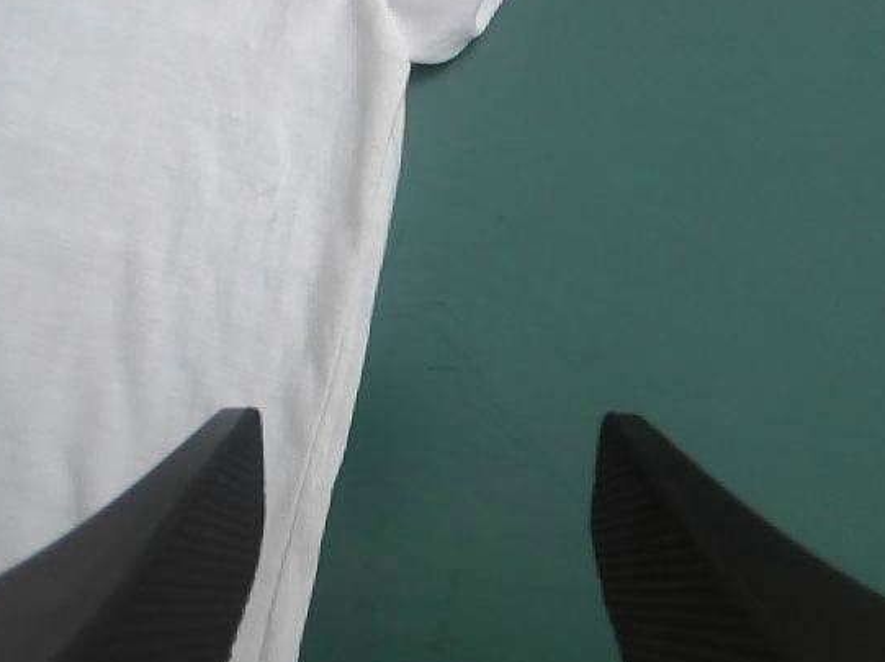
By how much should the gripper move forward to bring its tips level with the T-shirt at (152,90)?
15.8 cm.
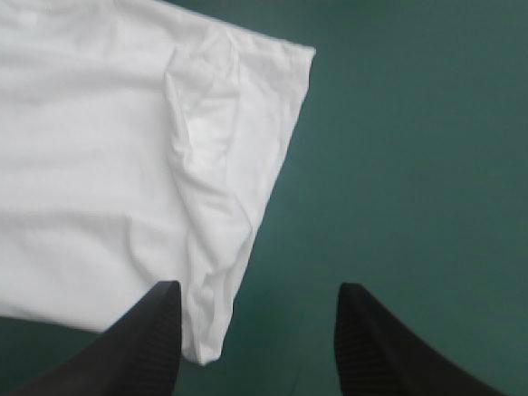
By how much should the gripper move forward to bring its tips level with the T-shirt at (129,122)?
26.6 cm.
